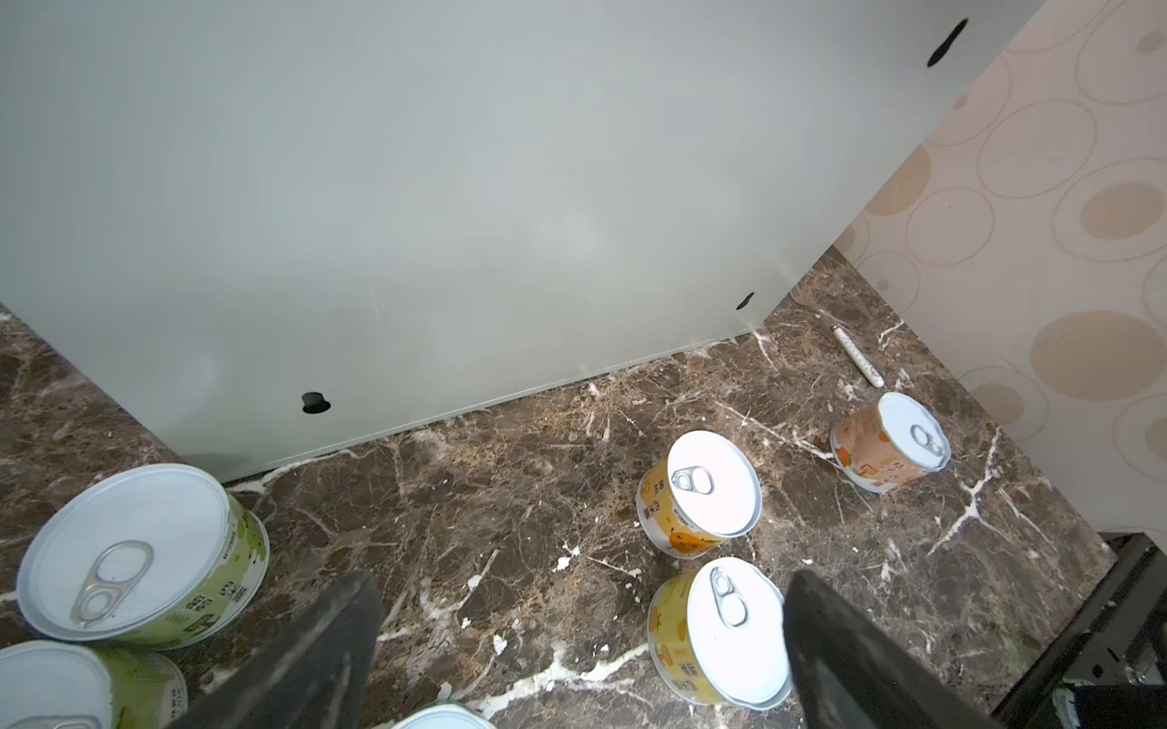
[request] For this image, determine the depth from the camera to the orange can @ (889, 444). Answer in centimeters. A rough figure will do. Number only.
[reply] 37
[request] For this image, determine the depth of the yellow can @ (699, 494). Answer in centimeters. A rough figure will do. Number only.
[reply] 29
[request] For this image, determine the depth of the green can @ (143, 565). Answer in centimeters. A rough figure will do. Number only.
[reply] 19
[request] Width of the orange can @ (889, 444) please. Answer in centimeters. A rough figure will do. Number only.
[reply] 10
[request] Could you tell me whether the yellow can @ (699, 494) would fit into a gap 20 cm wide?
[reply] Yes.
